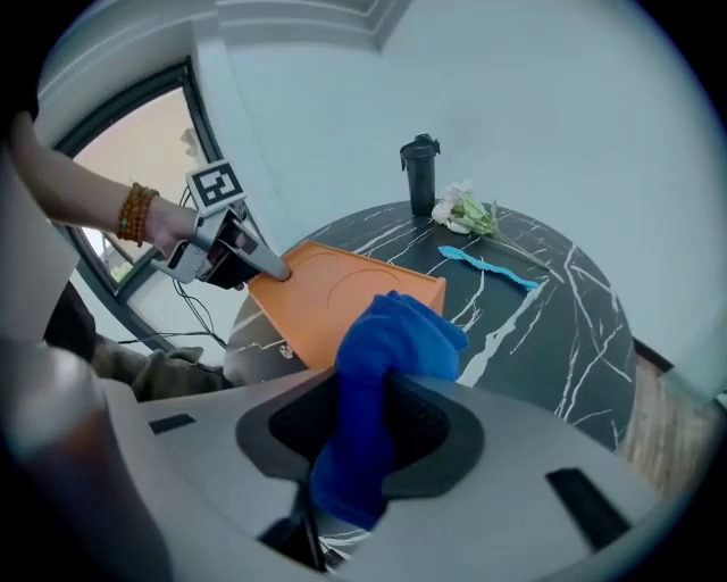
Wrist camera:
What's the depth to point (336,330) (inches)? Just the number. 6.2
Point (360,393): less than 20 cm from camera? yes
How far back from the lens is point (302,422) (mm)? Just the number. 70
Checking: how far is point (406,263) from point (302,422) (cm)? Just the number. 29.7
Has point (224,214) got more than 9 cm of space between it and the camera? yes
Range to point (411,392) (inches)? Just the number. 3.1
